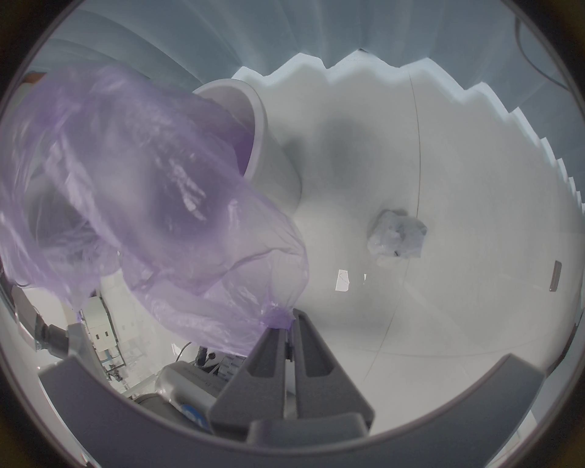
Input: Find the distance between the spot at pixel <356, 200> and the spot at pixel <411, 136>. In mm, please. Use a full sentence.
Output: distance from the spot at pixel <356, 200> to the spot at pixel <411, 136> is roughly 209 millimeters
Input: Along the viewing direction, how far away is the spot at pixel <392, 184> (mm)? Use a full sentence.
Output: The spot at pixel <392, 184> has a depth from the camera of 287 millimeters.
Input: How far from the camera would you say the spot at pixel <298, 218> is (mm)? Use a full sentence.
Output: The camera sees the spot at pixel <298, 218> at a depth of 359 millimeters.
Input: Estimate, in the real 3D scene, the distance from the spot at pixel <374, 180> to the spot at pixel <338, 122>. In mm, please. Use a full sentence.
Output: In the real scene, the spot at pixel <374, 180> and the spot at pixel <338, 122> are separated by 167 millimeters, point to point.
